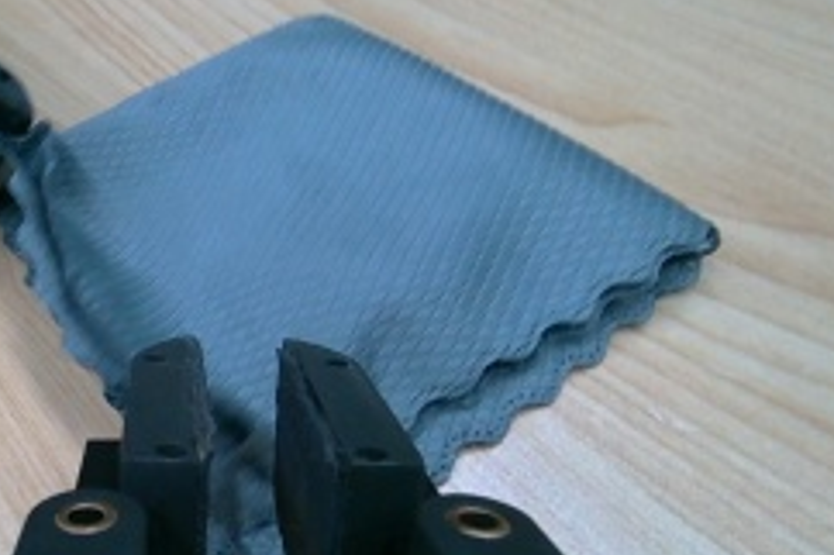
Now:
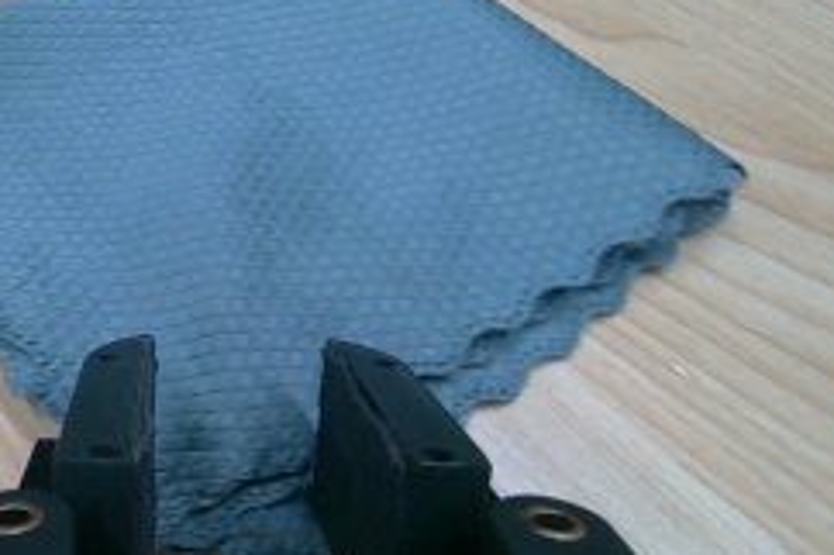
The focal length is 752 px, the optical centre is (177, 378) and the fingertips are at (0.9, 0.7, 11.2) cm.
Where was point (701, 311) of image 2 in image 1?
[677, 362]
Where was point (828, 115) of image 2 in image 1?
[809, 182]
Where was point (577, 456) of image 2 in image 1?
[554, 489]
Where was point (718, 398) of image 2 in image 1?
[691, 437]
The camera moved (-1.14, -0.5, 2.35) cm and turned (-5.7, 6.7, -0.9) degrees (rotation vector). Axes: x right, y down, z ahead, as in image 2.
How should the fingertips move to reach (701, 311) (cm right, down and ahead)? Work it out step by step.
In image 1: (677, 362)
Lens distortion: small
Corrected for the turn = (677, 362) rotated by (5.7, -6.7, 0.9) degrees = (562, 297)
Shift in x = 562 − 701 = -139 px
Pixels from centre = 562 − 177 = 385 px
Depth = (focal length × move right − pixels from centre × move ahead) / shift = (752 × (-1.14) − 385 × 2.35) / (-139) = (-857.28 − 904.75) / (-139) = -1762.03 / (-139) = 12.7 cm
Right of the camera = (x − centre x) × depth / focal length = (701 − 177) × 12.7 / 752 = 8.8 cm
Down from the camera = (y − centre y) × depth / focal length = (311 − 378) × 12.7 / 752 = -1.1 cm
Offset = (right, down, depth) − fingertips = (8.8, -1.1, 12.7) − (0.9, 0.7, 11.2) = (7.9, -1.8, 1.5) cm
Would closing now pinch that exact spot? no
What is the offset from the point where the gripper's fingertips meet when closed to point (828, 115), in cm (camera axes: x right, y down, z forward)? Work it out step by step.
In image 1: (809, 182)
Lens distortion: small
Corrected for the turn = (809, 182) rotated by (5.7, -6.7, 0.9) degrees = (690, 129)
Shift in x = 690 − 828 = -138 px
Pixels from centre = 690 − 177 = 513 px
Depth = (focal length × move right − pixels from centre × move ahead) / shift = (752 × (-1.14) − 513 × 2.35) / (-138) = (-857.28 − 1205.55) / (-138) = -2062.83 / (-138) = 14.9 cm
Right of the camera = (x − centre x) × depth / focal length = (828 − 177) × 14.9 / 752 = 12.9 cm
Down from the camera = (y − centre y) × depth / focal length = (115 − 378) × 14.9 / 752 = -5.2 cm
Offset = (right, down, depth) − fingertips = (12.9, -5.2, 14.9) − (0.9, 0.7, 11.2) = (12.0, -5.9, 3.7) cm
Would closing now pinch that exact spot? no
